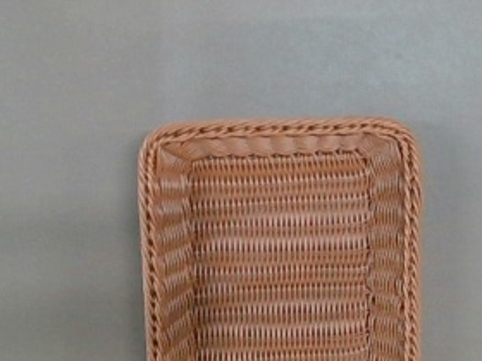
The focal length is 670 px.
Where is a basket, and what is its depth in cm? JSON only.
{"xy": [279, 224], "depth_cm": 63.7}
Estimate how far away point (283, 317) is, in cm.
65.1
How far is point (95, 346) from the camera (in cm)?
64.3
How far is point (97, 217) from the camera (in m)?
0.629
